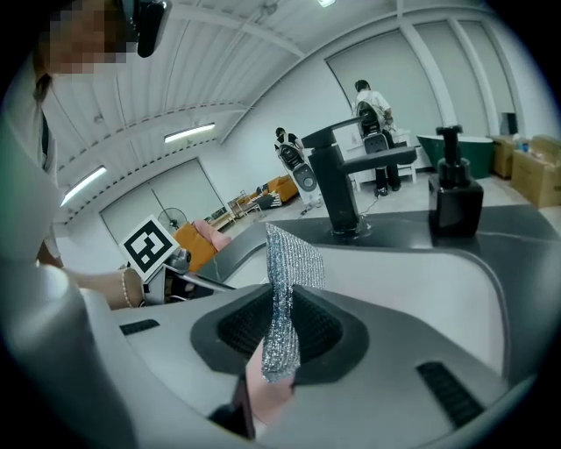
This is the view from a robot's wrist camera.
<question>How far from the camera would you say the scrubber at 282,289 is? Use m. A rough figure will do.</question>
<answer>0.10 m</answer>
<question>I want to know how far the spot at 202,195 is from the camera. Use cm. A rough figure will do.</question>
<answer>392 cm</answer>
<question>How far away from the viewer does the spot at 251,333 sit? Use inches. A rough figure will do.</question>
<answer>3 in</answer>
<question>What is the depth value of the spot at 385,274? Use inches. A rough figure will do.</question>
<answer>6 in</answer>
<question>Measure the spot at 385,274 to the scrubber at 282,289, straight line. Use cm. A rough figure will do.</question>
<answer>16 cm</answer>
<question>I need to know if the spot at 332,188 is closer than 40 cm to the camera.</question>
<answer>yes</answer>
